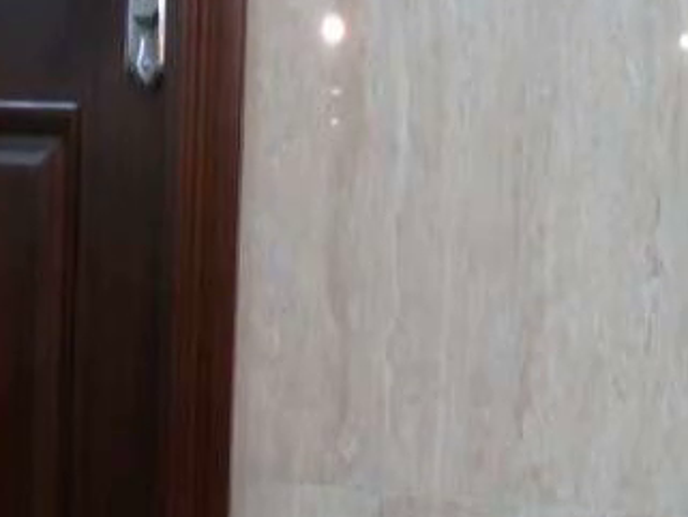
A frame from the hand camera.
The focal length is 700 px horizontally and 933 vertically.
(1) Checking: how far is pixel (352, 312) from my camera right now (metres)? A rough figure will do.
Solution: 0.60 metres
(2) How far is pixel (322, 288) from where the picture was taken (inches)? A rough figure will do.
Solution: 24 inches
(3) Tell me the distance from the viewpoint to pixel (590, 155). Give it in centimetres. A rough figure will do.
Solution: 62 centimetres
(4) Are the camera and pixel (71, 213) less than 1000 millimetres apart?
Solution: yep
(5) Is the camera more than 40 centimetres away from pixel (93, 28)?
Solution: yep
